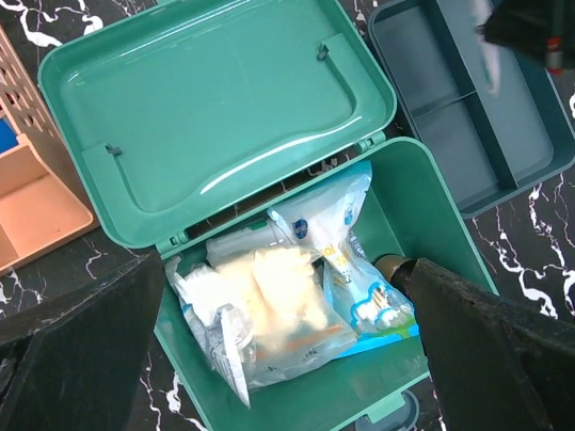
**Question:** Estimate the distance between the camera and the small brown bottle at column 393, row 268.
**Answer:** 35.4 centimetres

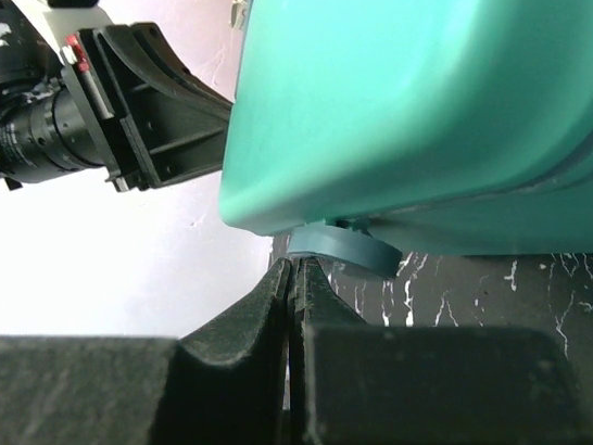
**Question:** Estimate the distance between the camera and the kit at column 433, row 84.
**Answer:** 6.4 centimetres

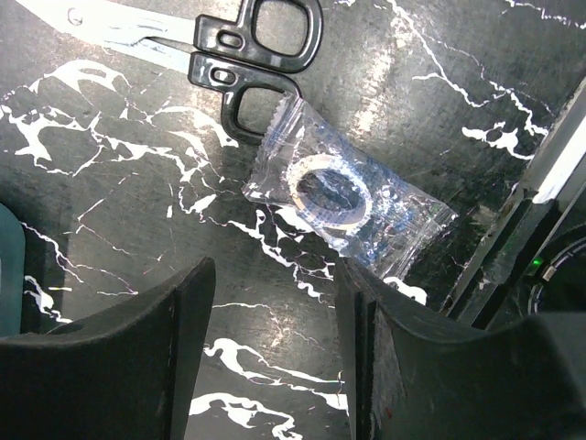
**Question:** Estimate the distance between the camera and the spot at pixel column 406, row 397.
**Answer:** 6.5 centimetres

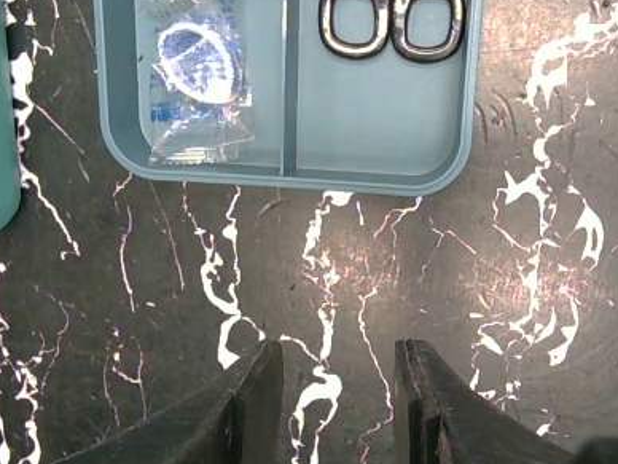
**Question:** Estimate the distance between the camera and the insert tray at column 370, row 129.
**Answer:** 28.5 centimetres

